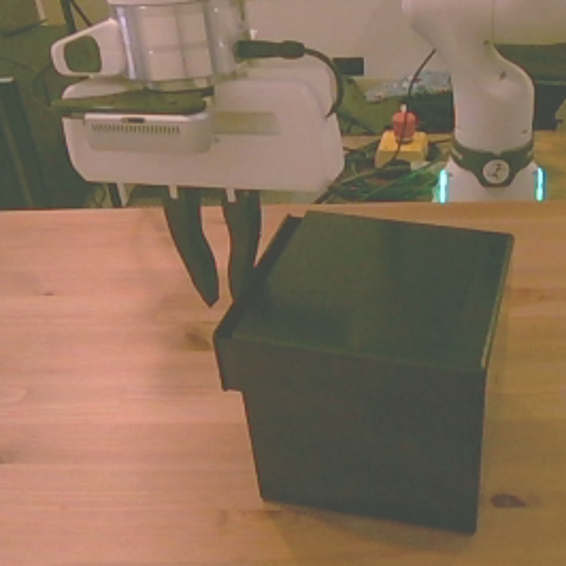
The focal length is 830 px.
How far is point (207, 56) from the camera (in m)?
0.51
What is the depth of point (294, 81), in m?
0.51
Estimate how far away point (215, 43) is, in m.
0.51
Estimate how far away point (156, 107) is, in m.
0.56
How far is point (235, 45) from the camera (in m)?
0.52
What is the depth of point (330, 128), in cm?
53.6
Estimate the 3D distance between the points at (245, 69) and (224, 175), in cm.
7.2
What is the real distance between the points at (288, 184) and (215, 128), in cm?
6.0
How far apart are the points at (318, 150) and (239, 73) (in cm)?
7.0
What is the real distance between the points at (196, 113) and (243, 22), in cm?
6.7
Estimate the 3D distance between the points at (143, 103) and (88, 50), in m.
0.05
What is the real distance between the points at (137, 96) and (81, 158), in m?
0.07
